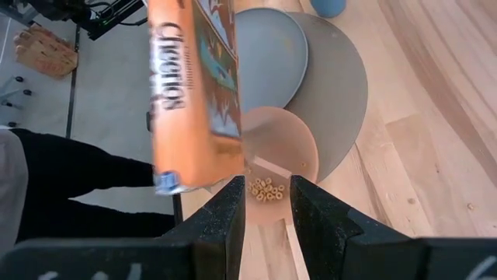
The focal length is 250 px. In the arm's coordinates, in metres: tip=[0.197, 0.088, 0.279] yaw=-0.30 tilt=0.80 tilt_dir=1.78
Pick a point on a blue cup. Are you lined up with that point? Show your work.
Blue cup: at (330, 11)
Spot straight below the gripper: (346, 211)
Offset right in the image ~ 0.016 m (measured parallel to the ground, though from here the point appears left of the landing spot)
Offset up in the image ~ 0.336 m
Image right, in the arm's axes = (cos(yaw), sin(yaw)) = (cos(-0.30), sin(-0.30)) = (0.955, -0.296)
Image up, in the arm's axes = (-sin(yaw), cos(yaw)) = (0.296, 0.955)
Move = offset right * image right + offset up * image up = 0.016 * (0.955, -0.296) + 0.336 * (0.296, 0.955) = (0.115, 0.316) m
Target = tip + move = (0.197, 0.088) + (0.115, 0.316) = (0.312, 0.404) m
Distance to move = sqrt(0.115**2 + 0.316**2) = 0.336 m
Lined up (within 0.02 m)? 0.336 >= 0.02, so no
